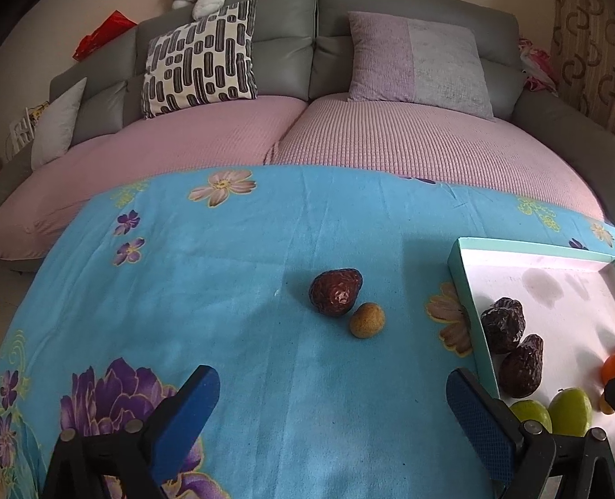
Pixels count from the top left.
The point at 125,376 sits 15.9 cm from the camera.
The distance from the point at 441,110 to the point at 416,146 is 26.9 cm.
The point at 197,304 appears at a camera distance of 20.8 cm.
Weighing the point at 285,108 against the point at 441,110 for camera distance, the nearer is the point at 441,110.
